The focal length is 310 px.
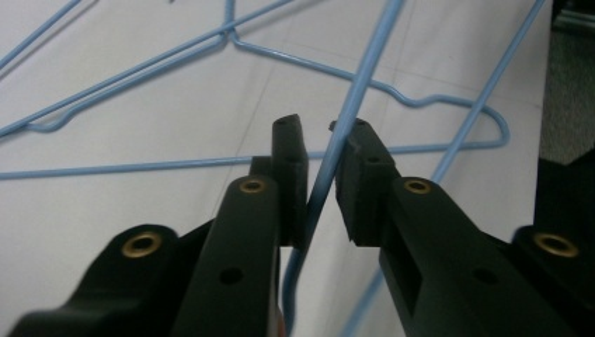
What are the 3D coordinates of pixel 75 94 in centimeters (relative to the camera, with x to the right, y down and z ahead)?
(-17.4, -5.8, 23.6)

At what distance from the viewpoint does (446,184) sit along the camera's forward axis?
0.205m

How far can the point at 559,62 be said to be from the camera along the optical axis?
0.843 metres

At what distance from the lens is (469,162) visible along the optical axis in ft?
0.685

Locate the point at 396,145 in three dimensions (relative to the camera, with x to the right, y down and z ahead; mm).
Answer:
(70, -17, 215)

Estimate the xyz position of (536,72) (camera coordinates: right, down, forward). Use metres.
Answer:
(0.181, -0.073, 0.229)

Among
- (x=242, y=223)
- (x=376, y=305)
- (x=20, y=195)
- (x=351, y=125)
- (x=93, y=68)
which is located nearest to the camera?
(x=242, y=223)

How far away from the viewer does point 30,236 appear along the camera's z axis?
0.204m

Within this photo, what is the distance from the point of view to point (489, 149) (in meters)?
0.211

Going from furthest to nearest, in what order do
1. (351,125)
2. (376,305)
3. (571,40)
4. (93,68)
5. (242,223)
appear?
1. (571,40)
2. (93,68)
3. (376,305)
4. (351,125)
5. (242,223)

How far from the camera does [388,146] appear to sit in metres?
0.215

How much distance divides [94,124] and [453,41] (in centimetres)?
28.6

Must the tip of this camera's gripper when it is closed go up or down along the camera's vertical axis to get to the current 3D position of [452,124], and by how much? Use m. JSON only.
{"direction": "up", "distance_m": 0.027}

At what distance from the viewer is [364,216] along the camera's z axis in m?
0.088

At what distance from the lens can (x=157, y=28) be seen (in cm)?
25.6

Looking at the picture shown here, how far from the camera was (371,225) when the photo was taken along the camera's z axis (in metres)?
0.089

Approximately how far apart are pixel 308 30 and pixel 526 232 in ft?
0.748

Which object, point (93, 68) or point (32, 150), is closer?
point (32, 150)

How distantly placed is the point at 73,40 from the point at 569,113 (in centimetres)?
105.1

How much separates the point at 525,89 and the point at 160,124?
0.897 ft

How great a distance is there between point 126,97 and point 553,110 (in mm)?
991

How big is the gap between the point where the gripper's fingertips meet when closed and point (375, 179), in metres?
0.030

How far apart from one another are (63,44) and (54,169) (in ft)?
0.371

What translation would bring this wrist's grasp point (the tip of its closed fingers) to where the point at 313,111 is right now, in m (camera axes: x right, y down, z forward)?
(0.007, -0.038, 0.118)

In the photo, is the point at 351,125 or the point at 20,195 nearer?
the point at 351,125

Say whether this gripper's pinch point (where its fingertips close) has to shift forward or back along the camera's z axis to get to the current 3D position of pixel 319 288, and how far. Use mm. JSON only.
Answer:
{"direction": "forward", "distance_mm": 79}

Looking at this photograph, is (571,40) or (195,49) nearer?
(195,49)
